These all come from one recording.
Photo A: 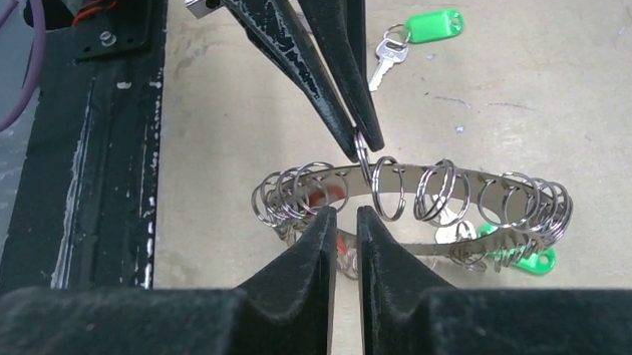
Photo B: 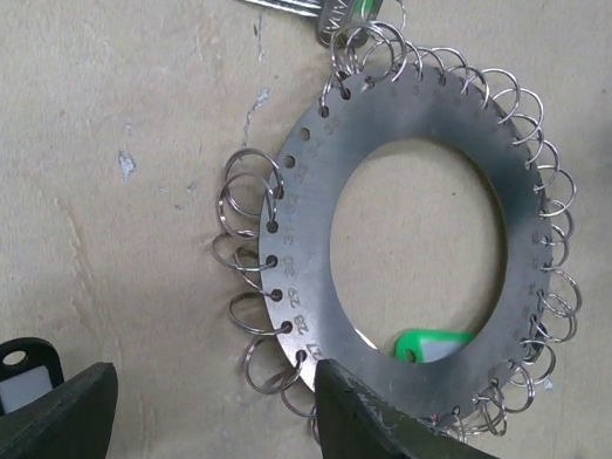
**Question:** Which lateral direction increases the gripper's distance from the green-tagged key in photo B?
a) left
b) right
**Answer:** a

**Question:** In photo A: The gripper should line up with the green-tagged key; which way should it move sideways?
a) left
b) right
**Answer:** b

